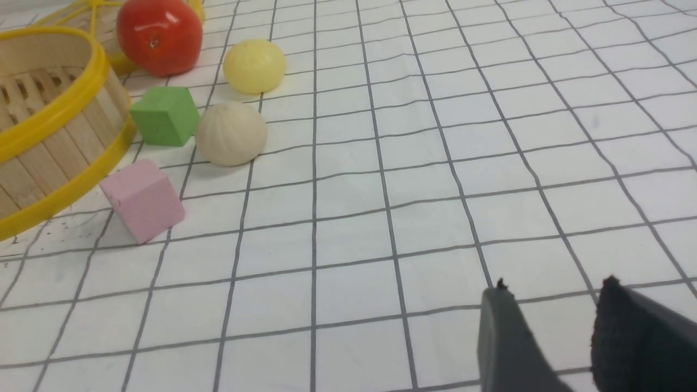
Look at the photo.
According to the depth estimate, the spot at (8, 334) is eleven inches from the camera.
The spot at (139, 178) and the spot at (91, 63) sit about five inches from each other.
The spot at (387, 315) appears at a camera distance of ten inches.
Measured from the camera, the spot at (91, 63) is fifteen inches away.
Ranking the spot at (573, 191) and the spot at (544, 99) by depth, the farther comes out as the spot at (544, 99).
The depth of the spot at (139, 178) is twelve inches.
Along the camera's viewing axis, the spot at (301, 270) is eleven inches out.
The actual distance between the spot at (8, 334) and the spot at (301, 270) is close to seven inches.
